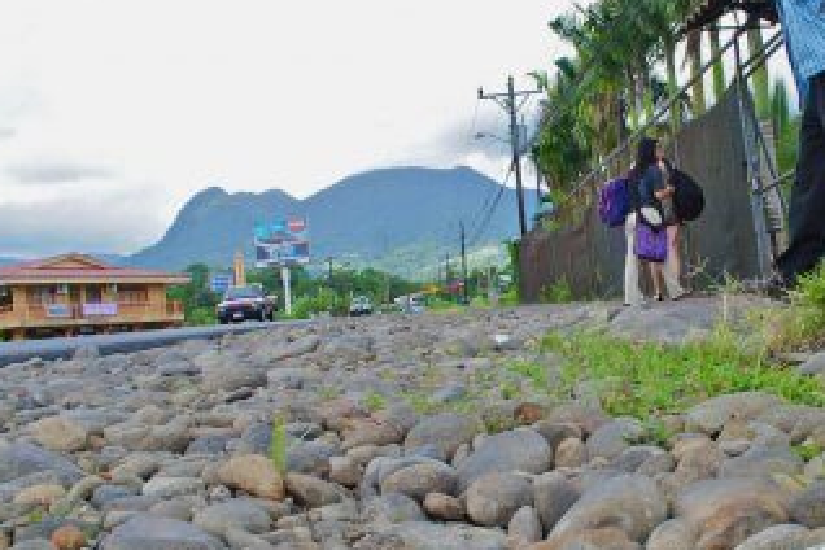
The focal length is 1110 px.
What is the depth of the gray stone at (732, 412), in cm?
296.7
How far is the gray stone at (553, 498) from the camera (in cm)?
229.1
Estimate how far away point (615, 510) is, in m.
2.06
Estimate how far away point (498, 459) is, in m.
2.71
